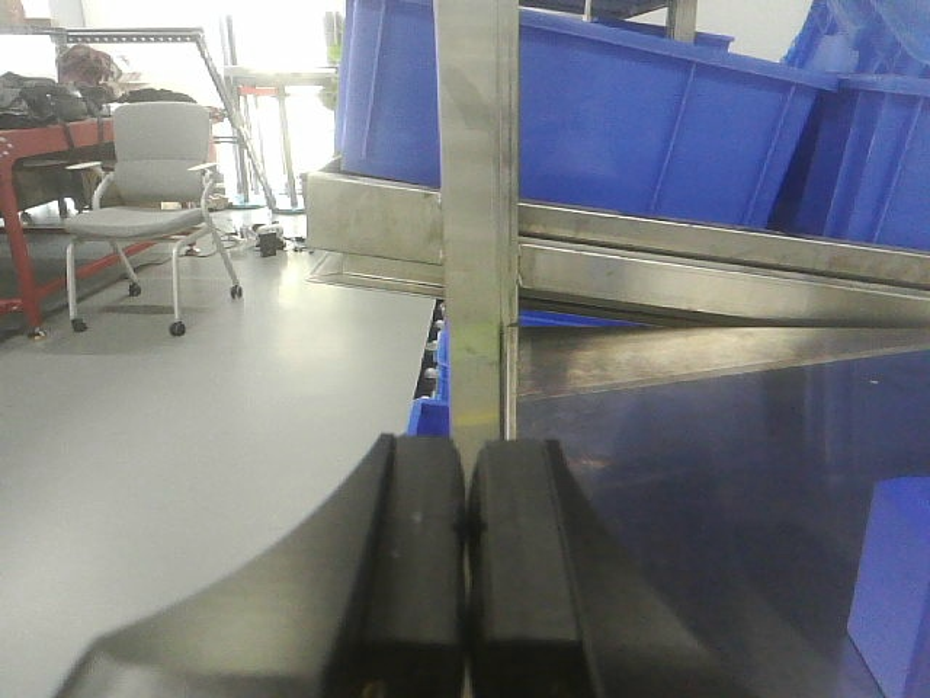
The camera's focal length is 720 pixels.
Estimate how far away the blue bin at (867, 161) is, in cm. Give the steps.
Actual span ≈ 14.6 cm
Endpoints: (858, 240), (877, 75)
Apparent span = √((877 − 858)² + (240 − 75)²) = 166 px
Distance = focal length × actual span / apparent span = 720 × 14.6 / 166 = 63.3 cm
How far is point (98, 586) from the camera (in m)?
1.398
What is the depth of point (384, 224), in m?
0.642
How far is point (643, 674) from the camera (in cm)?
6.5
